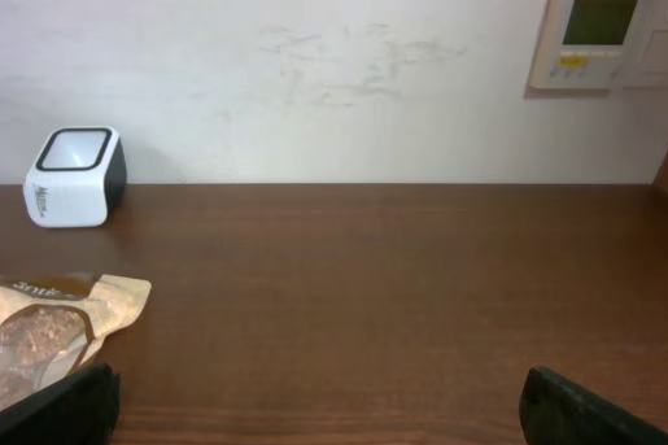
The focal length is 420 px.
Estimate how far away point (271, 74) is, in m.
0.567
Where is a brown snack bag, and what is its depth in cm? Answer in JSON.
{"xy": [17, 330], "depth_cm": 29.9}
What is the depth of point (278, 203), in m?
0.580
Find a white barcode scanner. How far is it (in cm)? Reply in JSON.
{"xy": [75, 180], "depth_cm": 48.1}
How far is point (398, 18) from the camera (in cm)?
54.2
